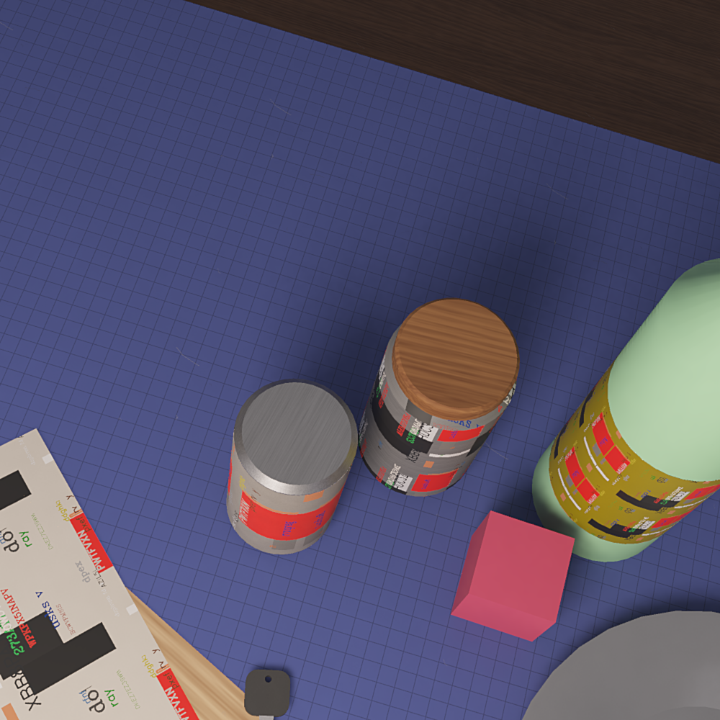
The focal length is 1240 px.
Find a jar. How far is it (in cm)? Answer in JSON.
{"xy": [438, 395], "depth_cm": 65.2}
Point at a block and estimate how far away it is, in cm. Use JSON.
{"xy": [513, 577], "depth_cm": 70.7}
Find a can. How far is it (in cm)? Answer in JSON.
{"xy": [289, 464], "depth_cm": 64.3}
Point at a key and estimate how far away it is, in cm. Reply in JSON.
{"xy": [267, 694], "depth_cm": 70.9}
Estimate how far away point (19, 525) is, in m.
0.734
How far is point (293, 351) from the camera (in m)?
0.805
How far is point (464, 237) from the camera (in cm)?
85.9
